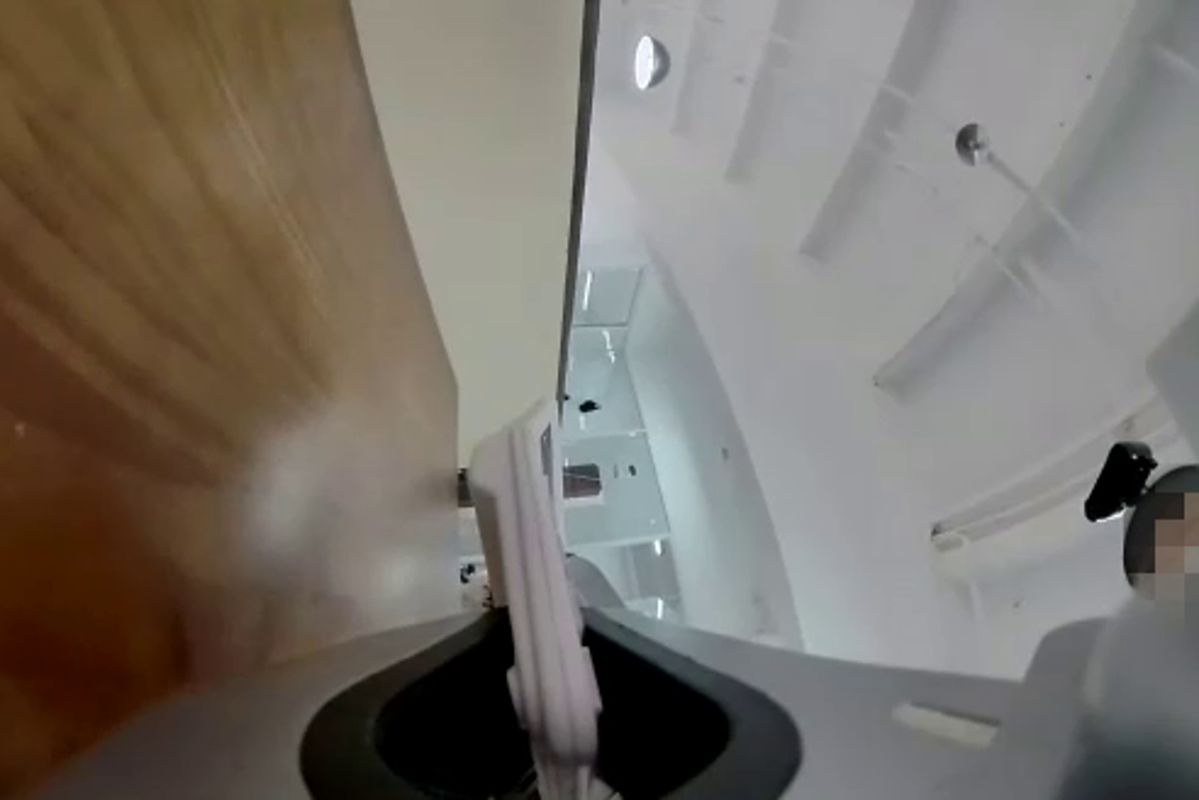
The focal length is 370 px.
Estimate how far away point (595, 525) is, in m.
3.81
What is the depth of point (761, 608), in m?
2.91
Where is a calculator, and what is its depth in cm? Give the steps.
Location: (542, 598)
Opposite edges: (509, 627), (582, 615)
Size in the image = √((582 − 509)² + (627 − 615)²) = 74 px
True size ≈ 1.9 cm
Depth = focal length × true size / size in the image = 370 × 1.9 / 74 = 9.5 cm
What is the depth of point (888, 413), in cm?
222.8
